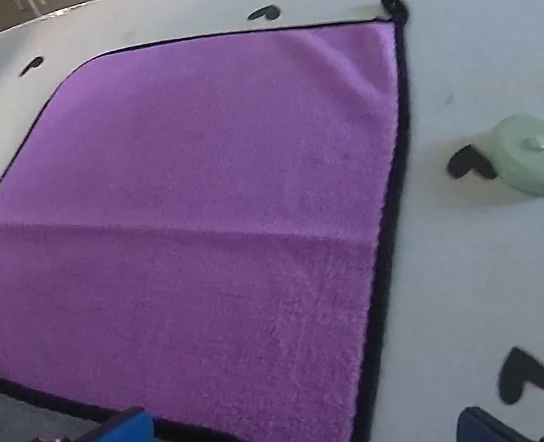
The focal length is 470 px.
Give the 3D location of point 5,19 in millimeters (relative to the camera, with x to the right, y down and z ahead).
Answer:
(-1597, -1261, 2314)

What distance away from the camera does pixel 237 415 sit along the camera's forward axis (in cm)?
18.2

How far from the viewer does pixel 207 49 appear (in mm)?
344

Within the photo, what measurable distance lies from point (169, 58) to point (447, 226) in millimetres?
251

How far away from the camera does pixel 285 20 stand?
13.89 inches

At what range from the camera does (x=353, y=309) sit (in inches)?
7.80

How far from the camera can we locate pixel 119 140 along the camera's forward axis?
0.306 metres

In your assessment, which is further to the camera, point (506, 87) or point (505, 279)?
point (506, 87)

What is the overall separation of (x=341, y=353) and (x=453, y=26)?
255 millimetres

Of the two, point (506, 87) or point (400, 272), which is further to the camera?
point (506, 87)

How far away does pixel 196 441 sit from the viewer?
0.160 metres

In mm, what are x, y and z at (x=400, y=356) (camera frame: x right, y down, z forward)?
(53, 55, 184)

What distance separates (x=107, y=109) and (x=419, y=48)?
227 mm

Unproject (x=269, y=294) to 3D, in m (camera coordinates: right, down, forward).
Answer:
(-0.001, 0.033, 0.212)

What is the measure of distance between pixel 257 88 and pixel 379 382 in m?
0.201

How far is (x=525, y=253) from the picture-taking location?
7.73 inches

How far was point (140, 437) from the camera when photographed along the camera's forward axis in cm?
11.5

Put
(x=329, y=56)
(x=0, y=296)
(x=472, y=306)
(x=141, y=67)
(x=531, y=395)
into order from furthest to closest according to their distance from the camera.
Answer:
(x=141, y=67) → (x=329, y=56) → (x=0, y=296) → (x=472, y=306) → (x=531, y=395)

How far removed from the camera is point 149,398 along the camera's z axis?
19.6 centimetres

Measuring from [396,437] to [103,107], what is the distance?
11.84 inches

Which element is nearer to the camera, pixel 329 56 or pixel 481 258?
pixel 481 258

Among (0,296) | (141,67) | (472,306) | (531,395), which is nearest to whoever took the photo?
(531,395)

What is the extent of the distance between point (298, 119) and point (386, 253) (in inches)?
4.12
